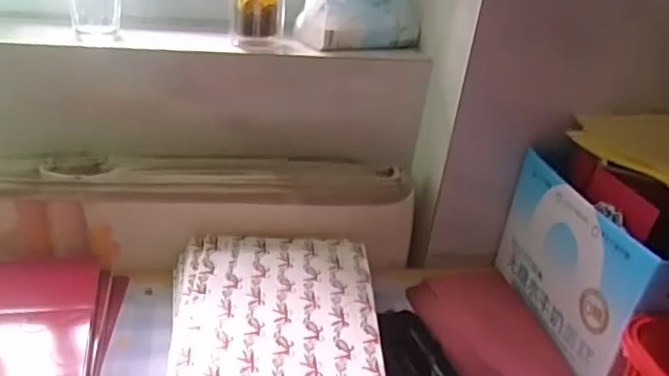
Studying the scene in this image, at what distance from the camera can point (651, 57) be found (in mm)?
666

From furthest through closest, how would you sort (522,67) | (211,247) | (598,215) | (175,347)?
(522,67) → (211,247) → (598,215) → (175,347)

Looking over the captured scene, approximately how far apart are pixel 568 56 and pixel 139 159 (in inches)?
19.75

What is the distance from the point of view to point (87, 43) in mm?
649

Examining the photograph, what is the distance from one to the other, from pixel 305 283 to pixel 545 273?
0.818 ft

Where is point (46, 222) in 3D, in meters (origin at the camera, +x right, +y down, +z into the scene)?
(-0.311, 0.037, 0.597)

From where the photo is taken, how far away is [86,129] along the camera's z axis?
3.010ft

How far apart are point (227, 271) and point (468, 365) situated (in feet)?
0.802

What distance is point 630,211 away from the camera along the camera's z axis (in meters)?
0.520

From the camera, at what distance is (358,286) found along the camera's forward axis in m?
0.572

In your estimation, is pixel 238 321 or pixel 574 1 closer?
pixel 238 321

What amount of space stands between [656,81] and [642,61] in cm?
2.8

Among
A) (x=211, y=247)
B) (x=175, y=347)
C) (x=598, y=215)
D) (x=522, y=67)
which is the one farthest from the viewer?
(x=522, y=67)

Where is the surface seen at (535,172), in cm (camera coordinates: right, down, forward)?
(20.9, -1.5, 63.1)

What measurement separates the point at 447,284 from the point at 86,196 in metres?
0.402

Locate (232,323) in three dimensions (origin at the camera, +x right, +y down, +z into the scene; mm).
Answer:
(-92, 121, 505)

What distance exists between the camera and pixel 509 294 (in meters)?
0.641

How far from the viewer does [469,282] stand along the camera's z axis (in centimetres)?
65.0

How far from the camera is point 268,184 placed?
25.33 inches

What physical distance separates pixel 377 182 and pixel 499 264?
0.610ft

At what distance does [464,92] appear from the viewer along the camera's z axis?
62.3cm

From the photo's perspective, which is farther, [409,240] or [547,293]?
[409,240]
